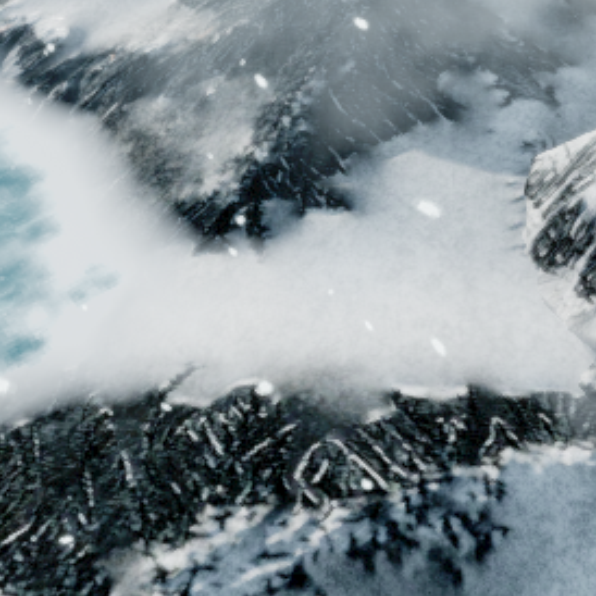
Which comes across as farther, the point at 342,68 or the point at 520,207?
the point at 342,68

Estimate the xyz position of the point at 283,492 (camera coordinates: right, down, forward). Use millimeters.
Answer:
(-81, 941, 3374)

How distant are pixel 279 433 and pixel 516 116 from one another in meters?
3.34

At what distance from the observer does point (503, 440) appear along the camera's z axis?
3.67 m

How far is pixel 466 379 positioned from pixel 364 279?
101cm

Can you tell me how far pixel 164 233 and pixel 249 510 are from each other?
8.10 ft

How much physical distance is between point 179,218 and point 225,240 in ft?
1.47

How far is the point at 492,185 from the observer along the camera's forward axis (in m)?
5.13

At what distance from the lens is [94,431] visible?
375 centimetres

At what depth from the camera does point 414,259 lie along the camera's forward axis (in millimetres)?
4755

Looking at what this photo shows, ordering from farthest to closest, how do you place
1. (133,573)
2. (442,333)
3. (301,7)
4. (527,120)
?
(301,7), (527,120), (442,333), (133,573)

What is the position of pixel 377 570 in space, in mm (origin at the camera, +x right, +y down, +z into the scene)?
(333, 1194, 3093)

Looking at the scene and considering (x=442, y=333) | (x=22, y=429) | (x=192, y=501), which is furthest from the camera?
(x=442, y=333)

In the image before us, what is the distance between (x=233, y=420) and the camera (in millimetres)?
3745

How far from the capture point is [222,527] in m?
3.16

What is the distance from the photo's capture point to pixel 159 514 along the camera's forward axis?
3.19 metres

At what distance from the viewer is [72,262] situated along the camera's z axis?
5.13 meters

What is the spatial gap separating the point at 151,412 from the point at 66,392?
611 mm

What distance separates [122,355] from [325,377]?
1.31m

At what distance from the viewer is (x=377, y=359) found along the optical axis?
4.17m

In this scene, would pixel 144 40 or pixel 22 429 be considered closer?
pixel 22 429

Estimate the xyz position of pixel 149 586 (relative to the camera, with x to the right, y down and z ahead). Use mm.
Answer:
(-645, 1230, 2930)

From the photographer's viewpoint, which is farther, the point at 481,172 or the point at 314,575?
the point at 481,172
